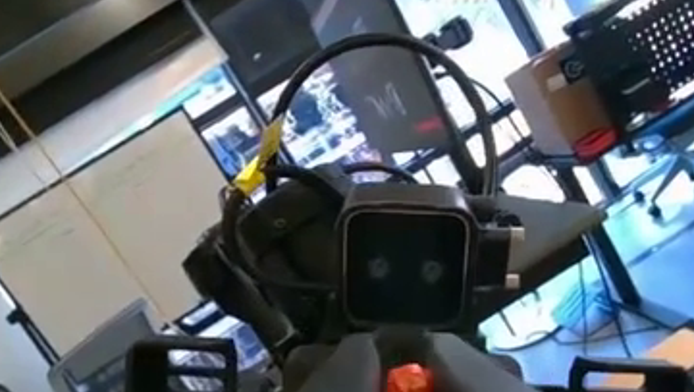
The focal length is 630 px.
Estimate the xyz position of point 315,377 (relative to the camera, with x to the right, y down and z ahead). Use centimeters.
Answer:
(-0.4, 2.5, 8.4)

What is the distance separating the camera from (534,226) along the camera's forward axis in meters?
1.008

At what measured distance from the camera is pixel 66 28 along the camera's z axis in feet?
11.068

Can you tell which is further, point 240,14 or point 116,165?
point 240,14

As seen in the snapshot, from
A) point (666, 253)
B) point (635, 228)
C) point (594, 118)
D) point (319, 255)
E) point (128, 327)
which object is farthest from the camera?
point (635, 228)

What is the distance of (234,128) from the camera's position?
354.3 centimetres

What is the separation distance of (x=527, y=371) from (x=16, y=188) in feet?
9.000

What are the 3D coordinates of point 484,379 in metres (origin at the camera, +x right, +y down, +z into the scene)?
(0.019, 0.025, 0.083)

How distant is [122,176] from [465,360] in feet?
10.730

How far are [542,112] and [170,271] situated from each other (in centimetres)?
194.1

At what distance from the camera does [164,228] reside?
316.6 cm

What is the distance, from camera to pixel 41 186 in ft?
11.012

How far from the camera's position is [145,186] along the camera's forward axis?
3166mm

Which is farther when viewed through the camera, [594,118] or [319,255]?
[594,118]

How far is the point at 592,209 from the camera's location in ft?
3.115

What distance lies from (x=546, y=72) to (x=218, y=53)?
1.924 meters

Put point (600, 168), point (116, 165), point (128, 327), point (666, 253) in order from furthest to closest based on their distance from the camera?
point (600, 168)
point (116, 165)
point (666, 253)
point (128, 327)

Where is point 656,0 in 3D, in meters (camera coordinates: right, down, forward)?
(1.048, -0.656, 2.163)

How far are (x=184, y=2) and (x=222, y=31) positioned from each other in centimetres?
25.1

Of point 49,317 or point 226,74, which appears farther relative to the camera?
point 226,74

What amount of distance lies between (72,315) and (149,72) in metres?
1.358

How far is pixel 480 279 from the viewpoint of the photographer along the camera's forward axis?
8.78 inches

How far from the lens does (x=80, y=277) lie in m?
3.086
